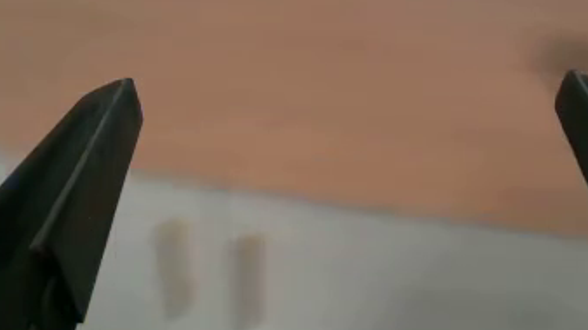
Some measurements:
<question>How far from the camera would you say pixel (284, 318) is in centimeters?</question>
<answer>70.1 cm.</answer>
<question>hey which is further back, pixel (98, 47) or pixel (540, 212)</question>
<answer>Pixel (98, 47).</answer>
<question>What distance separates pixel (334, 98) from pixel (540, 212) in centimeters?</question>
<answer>21.2 cm.</answer>
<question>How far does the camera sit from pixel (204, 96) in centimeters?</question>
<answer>54.6 cm.</answer>
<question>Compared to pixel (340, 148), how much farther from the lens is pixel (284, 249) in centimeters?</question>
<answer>9.9 cm.</answer>
